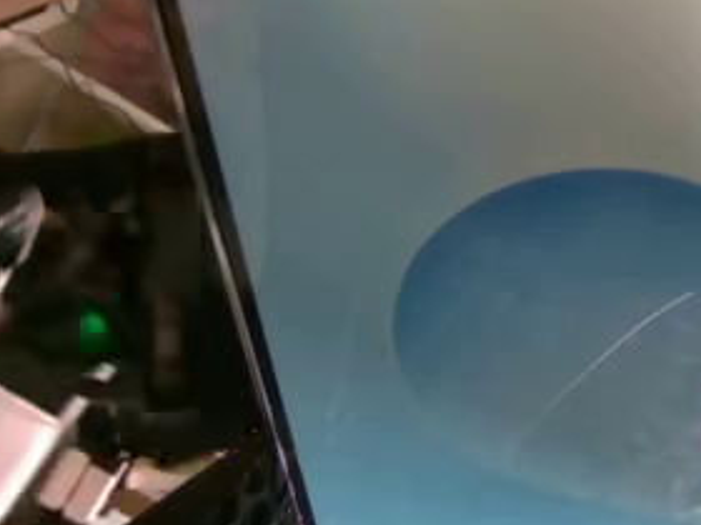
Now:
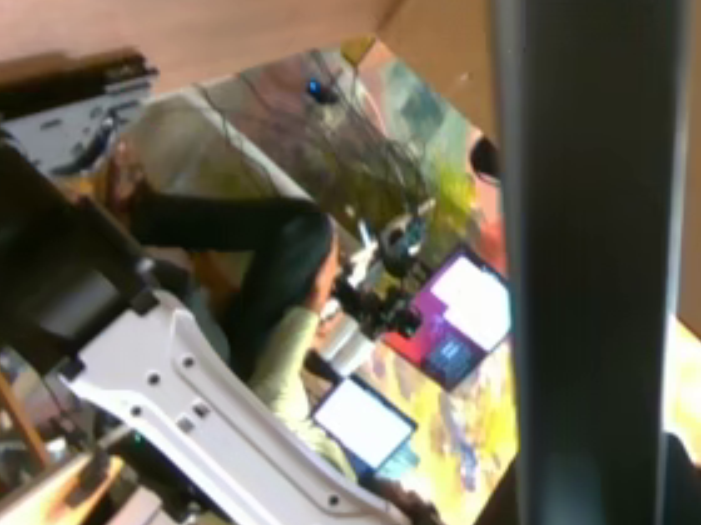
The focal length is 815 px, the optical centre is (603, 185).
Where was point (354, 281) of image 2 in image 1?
hidden
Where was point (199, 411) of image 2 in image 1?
moved
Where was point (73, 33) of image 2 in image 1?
out of view
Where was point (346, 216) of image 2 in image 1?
hidden
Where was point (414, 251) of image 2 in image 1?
hidden
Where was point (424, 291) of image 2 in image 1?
hidden
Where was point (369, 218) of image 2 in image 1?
hidden
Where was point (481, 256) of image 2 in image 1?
hidden
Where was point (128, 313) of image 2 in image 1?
moved
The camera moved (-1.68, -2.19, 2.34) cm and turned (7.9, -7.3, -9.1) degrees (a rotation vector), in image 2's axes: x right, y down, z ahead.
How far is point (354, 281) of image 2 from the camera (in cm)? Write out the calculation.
In image 1: hidden, so can't triangulate
Depth by eye ≈ 210.3 cm
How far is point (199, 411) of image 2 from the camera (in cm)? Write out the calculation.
In image 1: it moved, so can't triangulate
Depth by eye ≈ 43.4 cm
